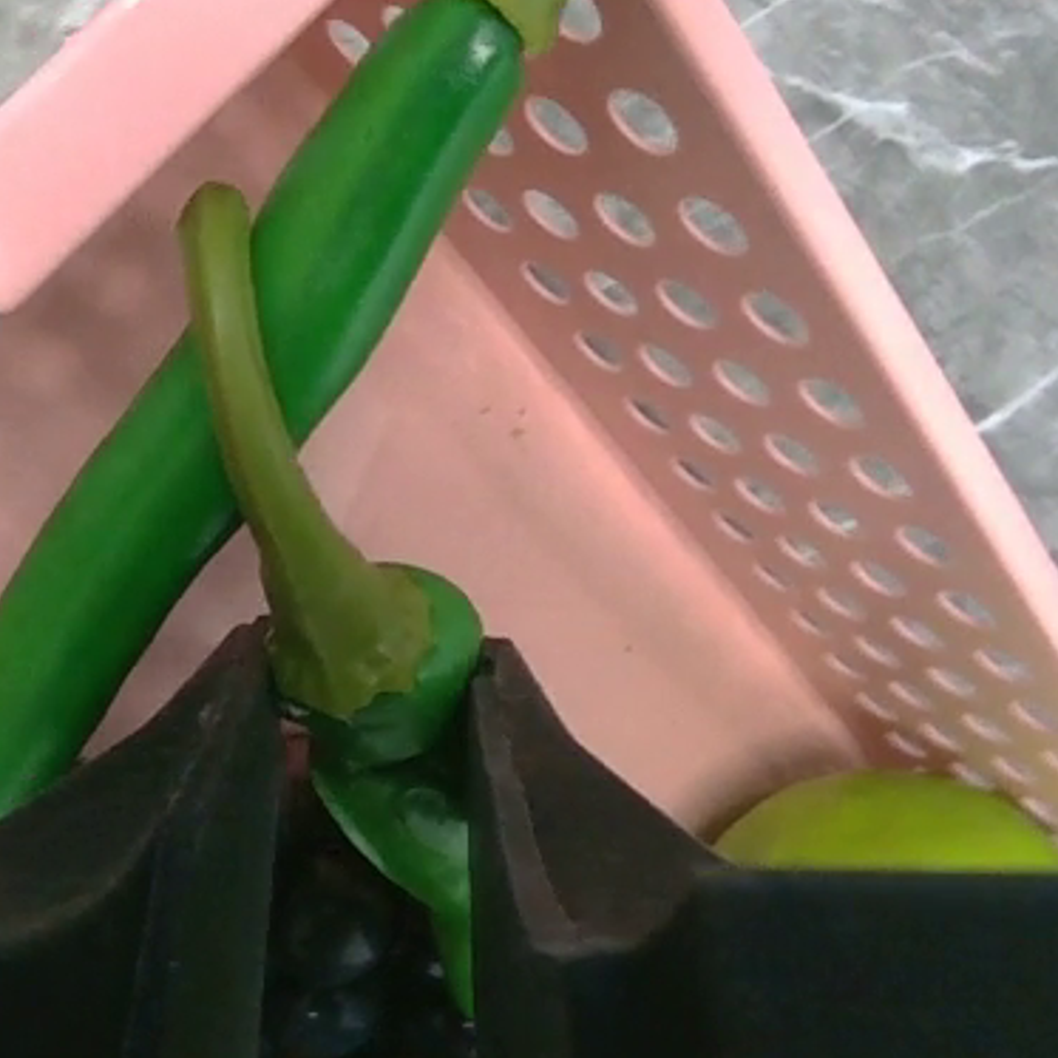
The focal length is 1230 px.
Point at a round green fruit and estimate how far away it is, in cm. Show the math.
Position in the image: (886, 826)
Edge pixels: (739, 817), (1039, 823)
Span in pixels = sqrt((1039 - 739)^2 + (823 - 817)^2) = 300 px
Actual span ≈ 5.3 cm
Depth = focal length * actual span / span in pixels = 1230 * 5.3 / 300 = 21.7 cm
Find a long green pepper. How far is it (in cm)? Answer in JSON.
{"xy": [248, 367], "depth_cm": 10.8}
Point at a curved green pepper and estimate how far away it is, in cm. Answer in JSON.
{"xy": [333, 594], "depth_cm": 11.7}
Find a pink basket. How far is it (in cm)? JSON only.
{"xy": [787, 367], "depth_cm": 14.9}
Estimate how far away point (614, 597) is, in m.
0.229
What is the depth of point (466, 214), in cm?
17.6
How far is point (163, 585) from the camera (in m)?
0.121
